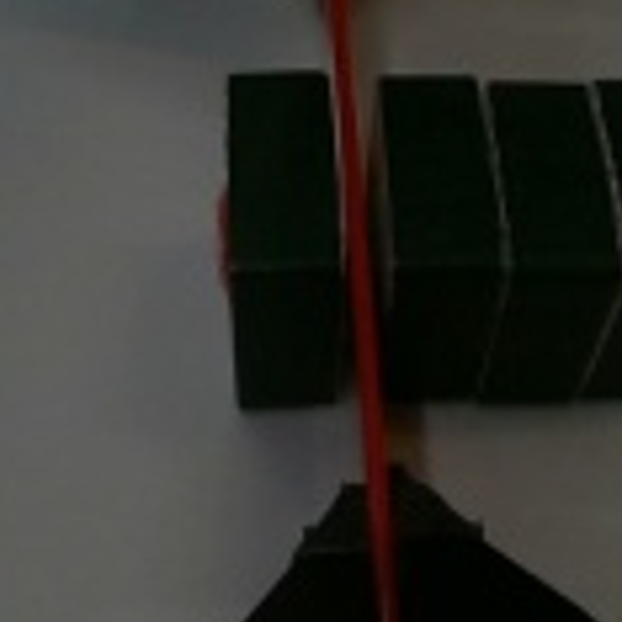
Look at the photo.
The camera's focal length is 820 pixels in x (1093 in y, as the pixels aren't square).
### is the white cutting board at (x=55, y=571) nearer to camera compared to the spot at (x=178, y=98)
Yes.

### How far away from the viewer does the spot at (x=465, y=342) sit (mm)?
About 156 millimeters.

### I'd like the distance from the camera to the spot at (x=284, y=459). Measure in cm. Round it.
About 17 centimeters.

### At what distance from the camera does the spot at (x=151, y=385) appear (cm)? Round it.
About 17 centimeters.

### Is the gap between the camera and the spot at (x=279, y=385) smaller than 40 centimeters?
Yes.

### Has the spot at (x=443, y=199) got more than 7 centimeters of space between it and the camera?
Yes.

